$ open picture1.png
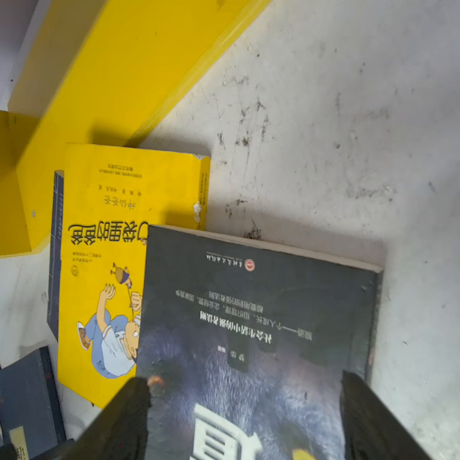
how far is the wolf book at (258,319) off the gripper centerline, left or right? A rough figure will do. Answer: Roughly 11 mm right for the wolf book at (258,319).
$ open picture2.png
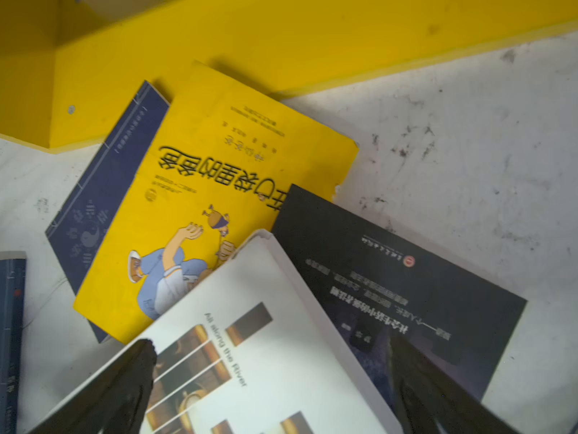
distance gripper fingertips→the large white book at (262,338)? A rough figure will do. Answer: The gap is 35 mm.
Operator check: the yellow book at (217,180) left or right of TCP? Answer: Left, that's it.
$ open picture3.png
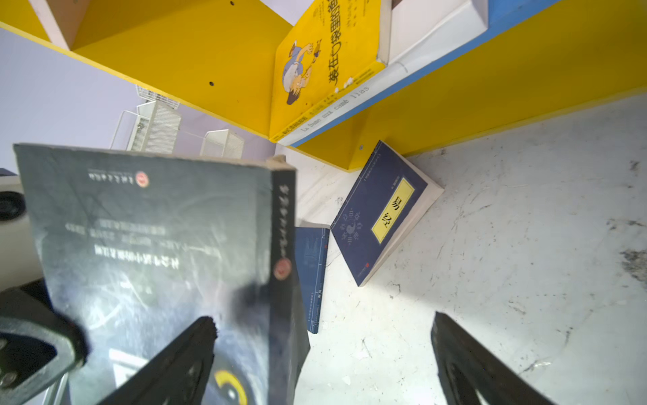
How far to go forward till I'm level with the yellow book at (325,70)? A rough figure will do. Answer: Roughly 208 mm.
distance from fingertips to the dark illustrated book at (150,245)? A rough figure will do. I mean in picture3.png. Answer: 82 mm, roughly.
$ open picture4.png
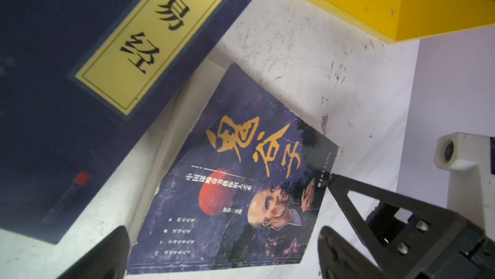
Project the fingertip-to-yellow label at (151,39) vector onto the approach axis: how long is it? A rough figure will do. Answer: The yellow label at (151,39) is 61 mm ahead.
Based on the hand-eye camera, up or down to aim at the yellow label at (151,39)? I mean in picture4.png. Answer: Up in the wrist-cam view.
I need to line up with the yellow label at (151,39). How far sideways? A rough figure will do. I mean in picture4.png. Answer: Approximately 42 mm left.
